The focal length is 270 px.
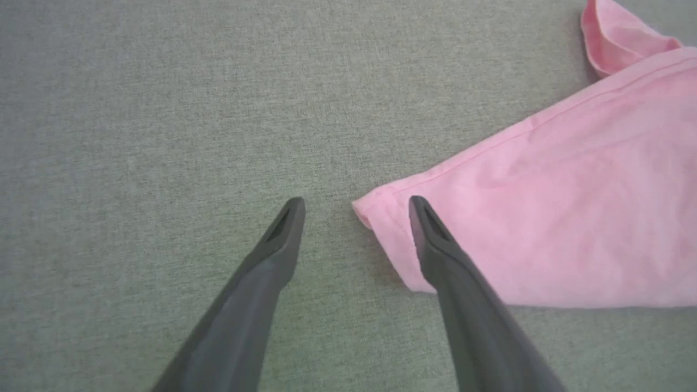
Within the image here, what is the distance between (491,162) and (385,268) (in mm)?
80

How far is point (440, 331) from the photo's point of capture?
0.422 feet

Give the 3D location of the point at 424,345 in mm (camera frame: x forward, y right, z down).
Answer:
(126, 37, 77)

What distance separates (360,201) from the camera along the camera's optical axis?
0.131 metres

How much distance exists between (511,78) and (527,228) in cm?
9.8

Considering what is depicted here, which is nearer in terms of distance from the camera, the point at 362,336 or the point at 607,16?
the point at 362,336

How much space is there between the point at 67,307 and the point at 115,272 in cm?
2.6

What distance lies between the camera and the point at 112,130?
133mm

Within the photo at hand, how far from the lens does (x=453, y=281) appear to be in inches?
2.80

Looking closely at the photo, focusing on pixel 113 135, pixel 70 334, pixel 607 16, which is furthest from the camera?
pixel 607 16

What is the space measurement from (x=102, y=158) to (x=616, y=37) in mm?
317

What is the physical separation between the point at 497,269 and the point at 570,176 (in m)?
0.064

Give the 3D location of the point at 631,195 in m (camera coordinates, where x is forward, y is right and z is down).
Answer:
(0.125, 0.141, 0.005)

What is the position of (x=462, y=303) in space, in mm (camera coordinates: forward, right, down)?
(66, 29, 30)

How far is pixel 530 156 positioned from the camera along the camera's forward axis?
14.4cm

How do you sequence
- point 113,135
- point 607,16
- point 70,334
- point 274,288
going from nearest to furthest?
point 274,288 → point 70,334 → point 113,135 → point 607,16

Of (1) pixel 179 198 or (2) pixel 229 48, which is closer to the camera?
(1) pixel 179 198

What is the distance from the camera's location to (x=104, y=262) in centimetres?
11.8

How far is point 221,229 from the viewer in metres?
0.127

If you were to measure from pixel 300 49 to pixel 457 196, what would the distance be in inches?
4.77

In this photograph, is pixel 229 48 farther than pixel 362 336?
Yes

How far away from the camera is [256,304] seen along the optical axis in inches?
2.70

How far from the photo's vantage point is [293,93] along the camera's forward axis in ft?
0.483
